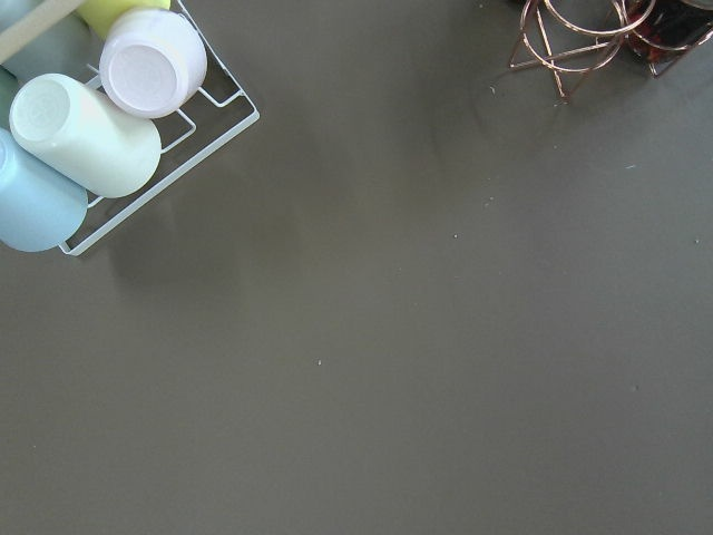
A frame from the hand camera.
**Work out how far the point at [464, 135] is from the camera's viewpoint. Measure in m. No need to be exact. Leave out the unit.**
0.49

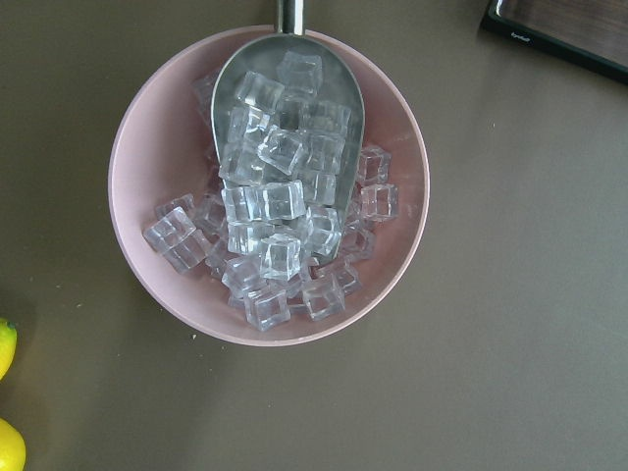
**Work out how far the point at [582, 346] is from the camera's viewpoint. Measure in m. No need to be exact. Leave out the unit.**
0.38

